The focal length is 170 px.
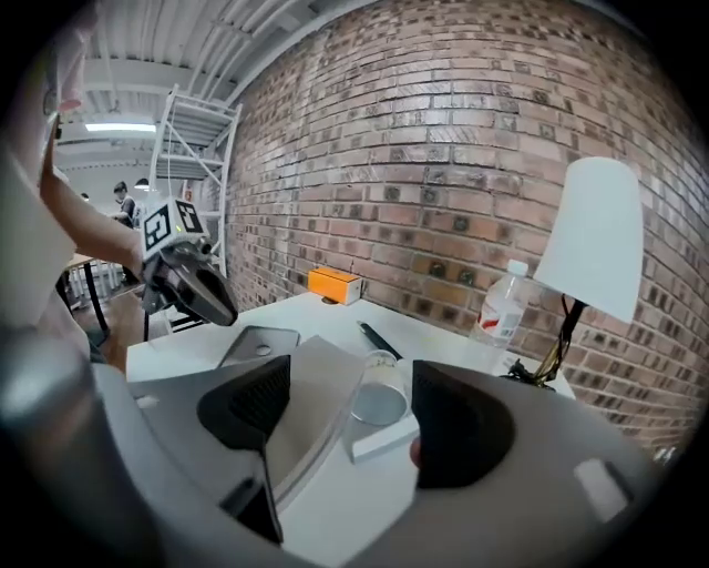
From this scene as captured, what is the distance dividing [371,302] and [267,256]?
65.6 centimetres

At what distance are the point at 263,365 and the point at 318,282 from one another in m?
0.464

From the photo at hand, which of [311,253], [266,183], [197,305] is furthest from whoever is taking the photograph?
[266,183]

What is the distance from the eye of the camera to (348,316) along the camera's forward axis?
0.439 m

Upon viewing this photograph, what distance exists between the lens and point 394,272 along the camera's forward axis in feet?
1.592

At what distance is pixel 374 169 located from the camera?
1.501 ft

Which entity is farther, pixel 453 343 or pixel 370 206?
pixel 370 206

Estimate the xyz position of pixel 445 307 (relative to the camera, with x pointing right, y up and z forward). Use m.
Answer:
(0.257, -0.075, 0.418)

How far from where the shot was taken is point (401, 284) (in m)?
0.480

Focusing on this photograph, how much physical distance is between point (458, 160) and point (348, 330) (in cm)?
50.6

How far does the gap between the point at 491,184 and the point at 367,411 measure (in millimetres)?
516

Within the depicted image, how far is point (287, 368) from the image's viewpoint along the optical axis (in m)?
0.087

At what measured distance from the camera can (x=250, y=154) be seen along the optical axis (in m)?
0.860

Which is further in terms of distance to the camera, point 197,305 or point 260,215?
point 260,215

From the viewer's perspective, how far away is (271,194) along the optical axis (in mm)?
768

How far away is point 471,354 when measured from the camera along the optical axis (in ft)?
0.826

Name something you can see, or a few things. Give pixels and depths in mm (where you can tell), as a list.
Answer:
- plastic bottle (501, 305): 206 mm
- glass (379, 392)

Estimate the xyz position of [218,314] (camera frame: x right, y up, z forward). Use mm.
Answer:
(-161, -42, 171)
